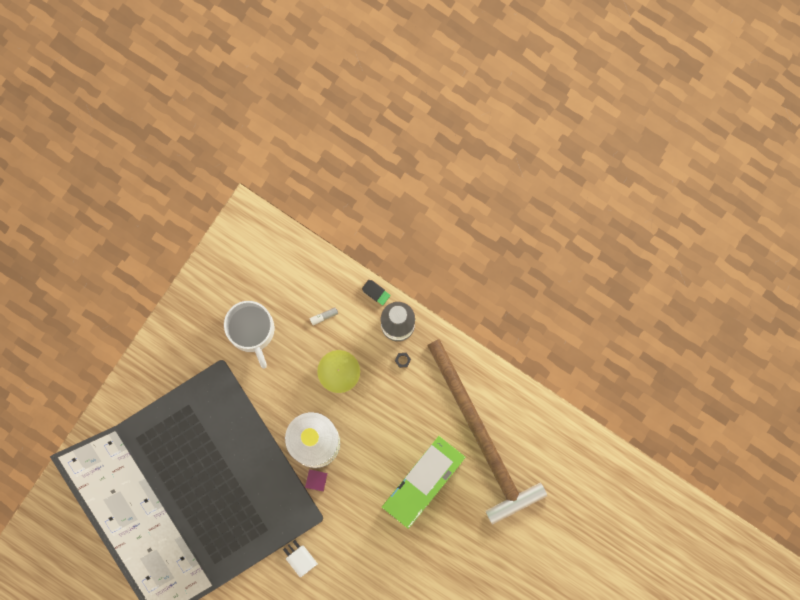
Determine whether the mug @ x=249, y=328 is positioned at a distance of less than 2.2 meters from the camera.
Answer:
no
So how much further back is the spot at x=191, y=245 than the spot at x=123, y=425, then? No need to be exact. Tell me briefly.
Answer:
0.8 meters, approximately.
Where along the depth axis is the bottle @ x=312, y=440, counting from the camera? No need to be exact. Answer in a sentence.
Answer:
The bottle @ x=312, y=440 sits about 4.5 meters away.
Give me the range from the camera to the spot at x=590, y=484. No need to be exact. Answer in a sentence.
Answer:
It's 4.8 meters away.
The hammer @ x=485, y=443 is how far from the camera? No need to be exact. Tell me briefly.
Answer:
Roughly 4.8 meters.
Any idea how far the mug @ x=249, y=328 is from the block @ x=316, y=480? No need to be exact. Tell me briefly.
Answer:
About 0.3 meters apart.
